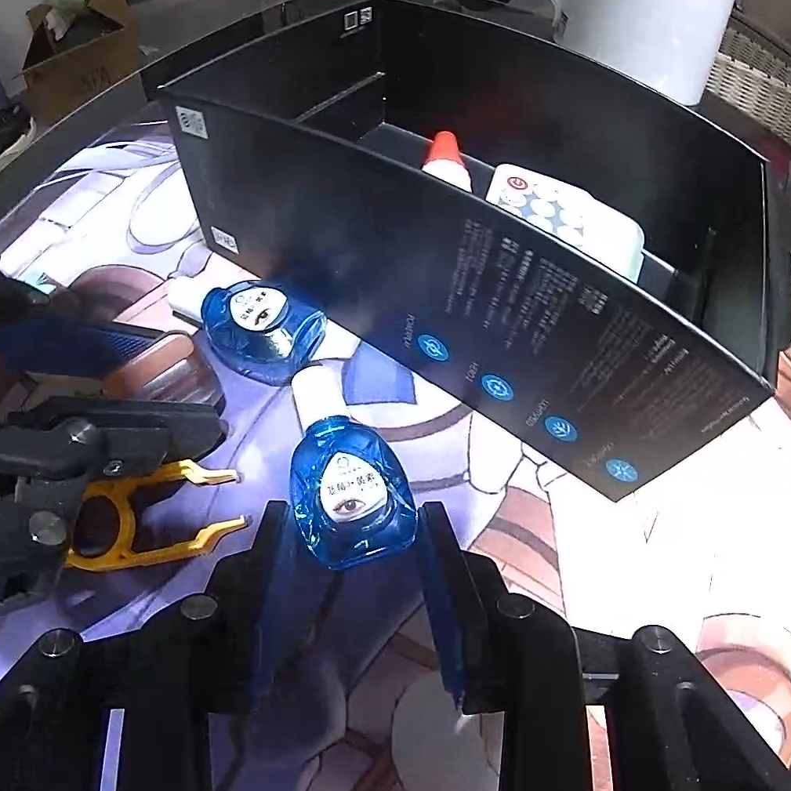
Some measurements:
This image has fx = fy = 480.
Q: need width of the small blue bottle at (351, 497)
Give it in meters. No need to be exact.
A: Around 0.03 meters.
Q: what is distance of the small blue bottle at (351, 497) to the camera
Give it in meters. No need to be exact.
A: Around 0.12 meters.
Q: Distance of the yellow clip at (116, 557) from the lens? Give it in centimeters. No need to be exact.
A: Around 12 centimeters.
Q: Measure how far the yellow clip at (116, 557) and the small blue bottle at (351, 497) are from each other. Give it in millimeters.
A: Around 70 millimeters.
